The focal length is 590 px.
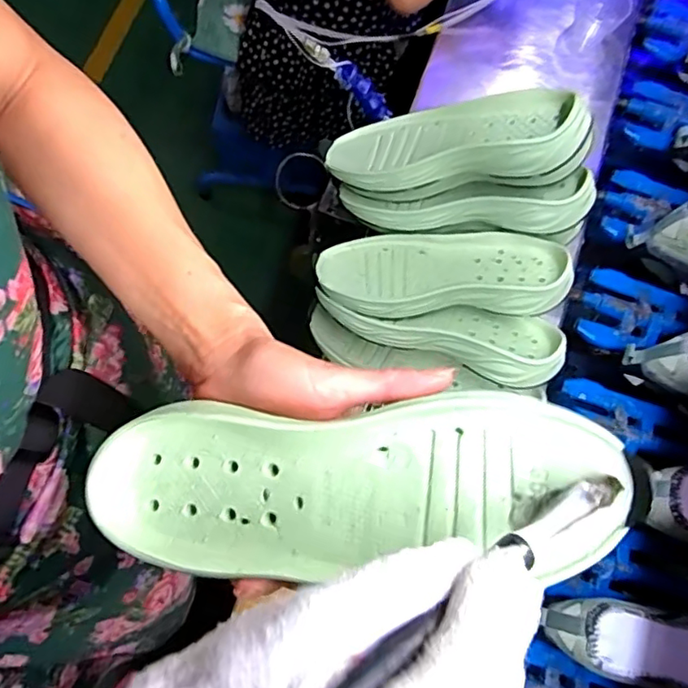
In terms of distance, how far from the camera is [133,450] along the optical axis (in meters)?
0.292

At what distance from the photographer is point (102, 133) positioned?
0.337 meters

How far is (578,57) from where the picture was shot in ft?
2.420

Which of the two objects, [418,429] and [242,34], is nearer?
[418,429]

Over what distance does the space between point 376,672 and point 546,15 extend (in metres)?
0.802

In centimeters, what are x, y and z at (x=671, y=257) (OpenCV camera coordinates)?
(36.1, -9.5, 65.4)

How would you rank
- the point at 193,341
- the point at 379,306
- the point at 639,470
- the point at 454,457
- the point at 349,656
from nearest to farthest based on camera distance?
the point at 349,656 < the point at 639,470 < the point at 454,457 < the point at 193,341 < the point at 379,306

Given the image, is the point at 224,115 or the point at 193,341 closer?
the point at 193,341

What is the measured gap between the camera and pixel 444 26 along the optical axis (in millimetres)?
731

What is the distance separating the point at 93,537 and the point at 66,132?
0.827ft

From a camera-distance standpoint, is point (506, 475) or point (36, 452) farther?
point (36, 452)

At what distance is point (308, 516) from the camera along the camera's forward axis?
28.1 centimetres

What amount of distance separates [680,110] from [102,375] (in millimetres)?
767

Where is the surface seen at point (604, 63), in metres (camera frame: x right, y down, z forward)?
(0.320, -0.345, 0.730)

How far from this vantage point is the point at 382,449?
0.915ft

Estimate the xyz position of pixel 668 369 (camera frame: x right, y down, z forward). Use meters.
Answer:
(0.330, 0.026, 0.604)

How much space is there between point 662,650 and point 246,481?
0.460 meters

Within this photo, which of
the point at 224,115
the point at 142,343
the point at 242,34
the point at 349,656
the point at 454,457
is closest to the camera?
the point at 349,656

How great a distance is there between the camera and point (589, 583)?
0.611 m

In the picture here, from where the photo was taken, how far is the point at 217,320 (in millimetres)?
314

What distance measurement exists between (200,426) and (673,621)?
1.633ft

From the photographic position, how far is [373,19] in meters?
0.832

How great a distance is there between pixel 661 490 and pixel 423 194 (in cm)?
35.3
